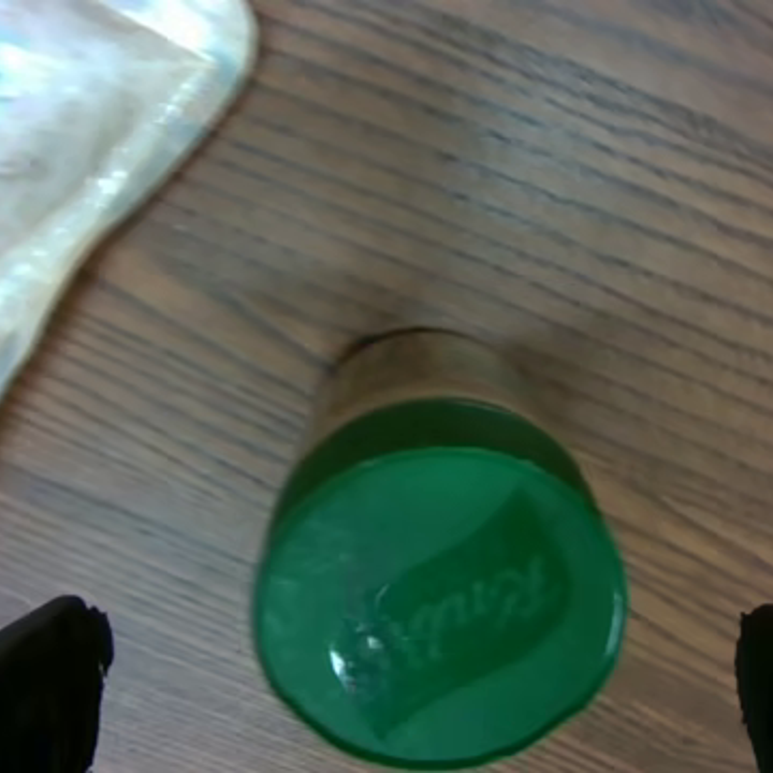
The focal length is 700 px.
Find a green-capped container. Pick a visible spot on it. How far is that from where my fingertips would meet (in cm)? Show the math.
Where the fingertips would meet: pixel (434, 639), depth ≈ 9.5 cm
Green-capped container: pixel (445, 591), depth ≈ 11.8 cm
Ahead = object depth - fingertip depth = 11.8 - 9.5 = 2.3 cm
Right of the fingertips ≈ 0.2 cm
Down from the fingertips ≈ 0.0 cm
Distance = √(ahead² + right² + down²) = √(2.3² + 0.2² + 0.0²) = 2.3 cm
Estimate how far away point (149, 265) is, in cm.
18.2
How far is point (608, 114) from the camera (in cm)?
17.7
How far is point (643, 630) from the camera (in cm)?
22.1
